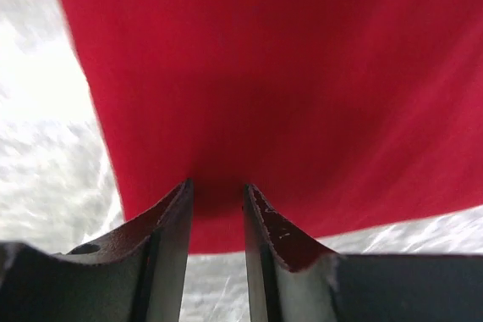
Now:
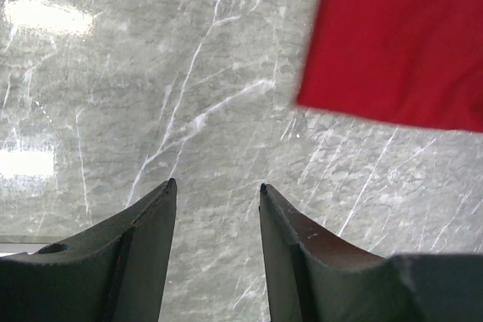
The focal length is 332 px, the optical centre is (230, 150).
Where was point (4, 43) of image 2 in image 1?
out of view
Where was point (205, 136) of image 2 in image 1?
hidden
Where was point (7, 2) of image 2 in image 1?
out of view
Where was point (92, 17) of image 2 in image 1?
out of view
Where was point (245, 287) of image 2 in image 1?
out of view
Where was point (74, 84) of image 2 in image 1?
out of view
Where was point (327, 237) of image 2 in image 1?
on the gripper
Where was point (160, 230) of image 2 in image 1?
on the gripper
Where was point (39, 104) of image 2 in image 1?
out of view
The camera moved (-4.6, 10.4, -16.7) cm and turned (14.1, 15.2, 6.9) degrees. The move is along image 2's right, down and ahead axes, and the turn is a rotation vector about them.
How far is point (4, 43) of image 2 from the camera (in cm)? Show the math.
In image 1: out of view, so can't triangulate
Depth: about 25.3 cm
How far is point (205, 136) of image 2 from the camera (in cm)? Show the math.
In image 1: hidden, so can't triangulate
Depth: about 33.9 cm
